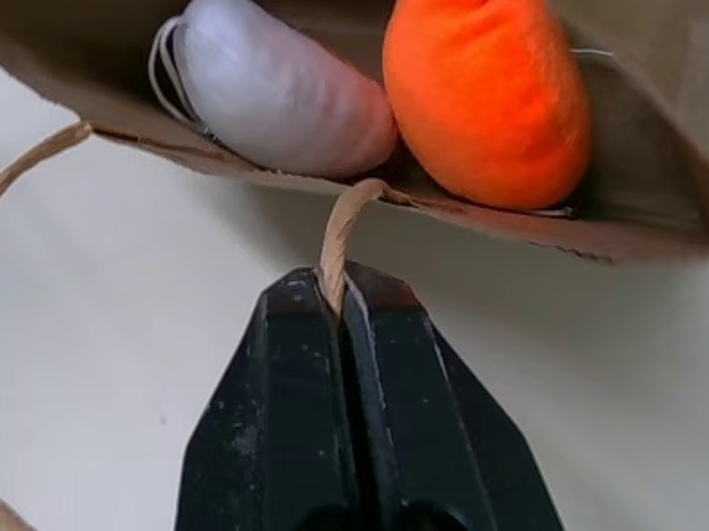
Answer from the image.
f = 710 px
From where the picture was taken, the orange carrot toy at pixel (480, 72) is about 179mm away.
The maximum extent of the white egg toy at pixel (261, 88) is roughly 83mm.
The z-distance from the camera to the white egg toy at pixel (261, 88) is 207mm.
A grasp on the white egg toy at pixel (261, 88) requires a jaw opening of about 41mm.
